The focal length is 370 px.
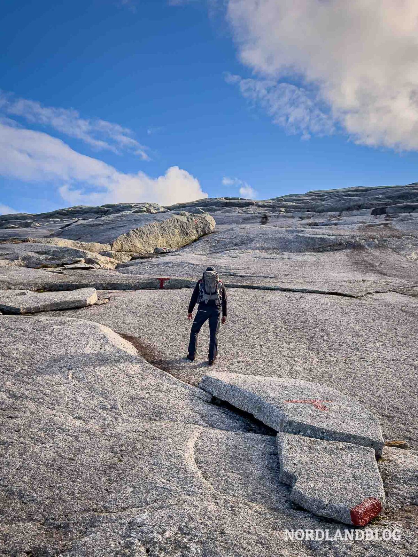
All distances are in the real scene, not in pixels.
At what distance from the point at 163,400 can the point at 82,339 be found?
3229 millimetres

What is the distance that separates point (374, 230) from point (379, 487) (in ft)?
103

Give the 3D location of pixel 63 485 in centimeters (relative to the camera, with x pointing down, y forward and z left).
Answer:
(266, 470, 187)

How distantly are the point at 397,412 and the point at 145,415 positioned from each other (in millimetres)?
5052

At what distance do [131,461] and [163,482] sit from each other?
746 millimetres

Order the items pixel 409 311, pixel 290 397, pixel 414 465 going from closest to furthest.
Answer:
pixel 414 465, pixel 290 397, pixel 409 311

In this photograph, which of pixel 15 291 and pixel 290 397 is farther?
pixel 15 291

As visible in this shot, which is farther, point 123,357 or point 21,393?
point 123,357

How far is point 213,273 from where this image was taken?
9695 mm

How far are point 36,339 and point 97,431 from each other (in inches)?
157

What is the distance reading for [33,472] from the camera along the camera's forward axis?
4.91 m

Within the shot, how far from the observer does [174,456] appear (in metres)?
5.20

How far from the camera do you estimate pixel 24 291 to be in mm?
14242

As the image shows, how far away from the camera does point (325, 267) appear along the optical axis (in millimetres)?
22297

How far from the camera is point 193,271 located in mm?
21297

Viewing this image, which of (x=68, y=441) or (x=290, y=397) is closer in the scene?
(x=68, y=441)

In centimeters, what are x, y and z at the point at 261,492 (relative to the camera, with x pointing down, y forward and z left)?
(274, 466, -67)

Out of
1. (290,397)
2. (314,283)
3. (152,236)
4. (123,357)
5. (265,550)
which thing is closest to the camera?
(265,550)

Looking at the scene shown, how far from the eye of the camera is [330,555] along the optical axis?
3.72 m

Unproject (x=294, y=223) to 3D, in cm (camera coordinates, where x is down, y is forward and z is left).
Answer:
(-609, 4053, -945)

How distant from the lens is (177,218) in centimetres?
3616

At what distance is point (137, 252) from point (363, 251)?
60.1 ft

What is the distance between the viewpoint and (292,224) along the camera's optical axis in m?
40.3
